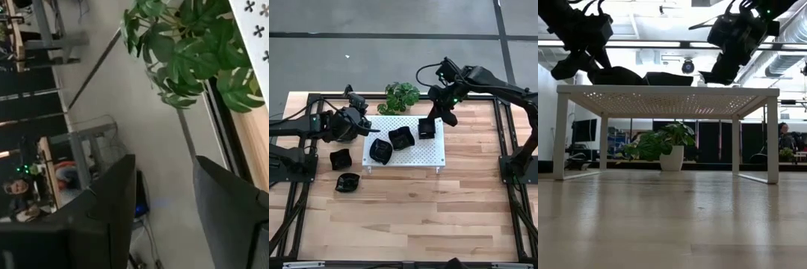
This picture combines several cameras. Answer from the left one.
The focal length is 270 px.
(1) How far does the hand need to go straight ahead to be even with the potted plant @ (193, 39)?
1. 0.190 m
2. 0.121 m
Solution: 1.
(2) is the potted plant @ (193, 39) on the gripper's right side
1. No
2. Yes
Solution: 2.
